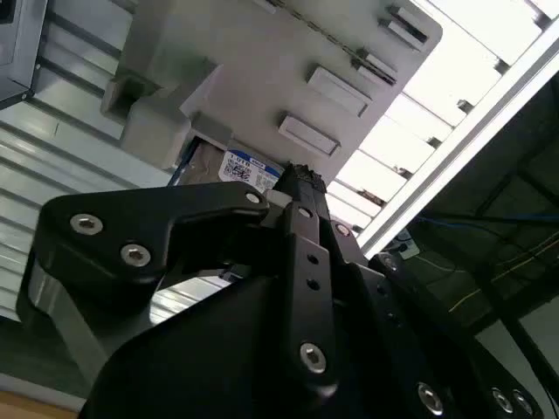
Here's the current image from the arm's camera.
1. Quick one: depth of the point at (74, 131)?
0.330m
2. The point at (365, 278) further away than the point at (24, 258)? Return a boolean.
false
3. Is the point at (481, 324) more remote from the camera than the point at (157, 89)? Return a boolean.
true
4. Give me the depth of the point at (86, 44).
0.288m
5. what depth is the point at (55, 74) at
0.302m
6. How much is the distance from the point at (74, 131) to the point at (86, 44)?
0.083m
